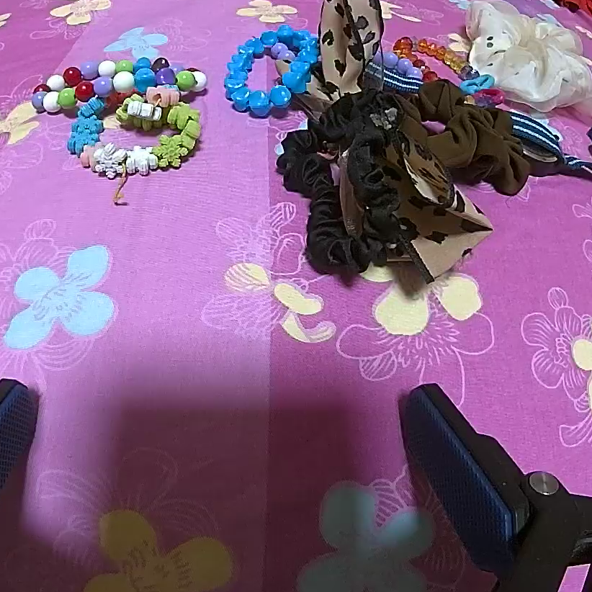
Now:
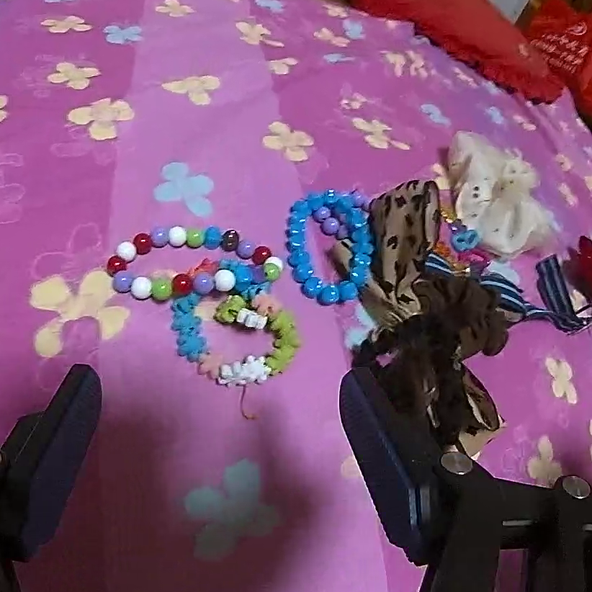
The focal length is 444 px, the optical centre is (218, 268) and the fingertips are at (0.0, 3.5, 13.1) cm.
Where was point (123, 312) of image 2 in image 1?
[34, 124]
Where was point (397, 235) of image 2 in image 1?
[331, 29]
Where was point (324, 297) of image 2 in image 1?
[253, 104]
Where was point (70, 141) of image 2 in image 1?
[48, 29]
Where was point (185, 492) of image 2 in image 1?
[21, 272]
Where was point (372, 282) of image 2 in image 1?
[314, 88]
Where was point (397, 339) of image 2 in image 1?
[326, 128]
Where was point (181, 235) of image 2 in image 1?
[110, 67]
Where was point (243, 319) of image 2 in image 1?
[135, 111]
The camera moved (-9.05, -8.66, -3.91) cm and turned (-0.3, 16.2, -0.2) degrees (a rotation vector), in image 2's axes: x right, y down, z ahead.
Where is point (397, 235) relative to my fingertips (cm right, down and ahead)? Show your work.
Match in image 1: (331, 29)
Lens distortion: too large to triangulate
Depth ~ 21.3 cm
Right of the camera ~ 9.2 cm
Down from the camera ~ -1.7 cm
From the fingertips = (right, down, depth) - fingertips = (9.2, -1.7, 21.3) - (0.0, 3.5, 13.1) = (9.2, -5.2, 8.2) cm
Is that point where the fingertips would close? no
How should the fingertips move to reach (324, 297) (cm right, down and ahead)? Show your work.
Match in image 1: (253, 104)
Lens distortion: small
With the camera's turn undone = (253, 104) rotated by (0.3, -16.2, 0.2) degrees = (127, 98)
Shift in y = 98 - 297 = -199 px
Pixels from centre = 98 - 268 = -170 px
Depth = (focal length * move down - pixels from centre * move ahead) / shift = (444 * (-8.66) - (-170) * (-3.91)) / (-199) = (-3845.04 - 664.7) / (-199) = -4509.74 / (-199) = 22.7 cm
Right of the camera ~ 5.6 cm
Down from the camera ~ 1.5 cm
From the fingertips = (right, down, depth) - fingertips = (5.6, 1.5, 22.7) - (0.0, 3.5, 13.1) = (5.6, -2.0, 9.6) cm
Is that point where the fingertips would close? no
